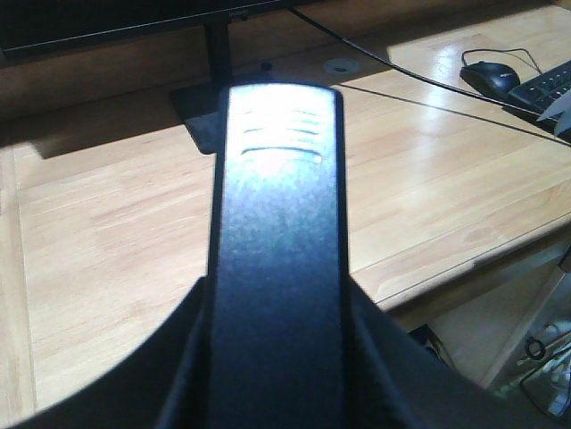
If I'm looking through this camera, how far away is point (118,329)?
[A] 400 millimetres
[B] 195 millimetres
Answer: A
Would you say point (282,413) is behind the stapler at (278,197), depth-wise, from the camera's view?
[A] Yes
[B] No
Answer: B
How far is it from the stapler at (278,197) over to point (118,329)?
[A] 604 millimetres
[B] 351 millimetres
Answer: B
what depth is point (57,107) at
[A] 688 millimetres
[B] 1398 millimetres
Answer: A
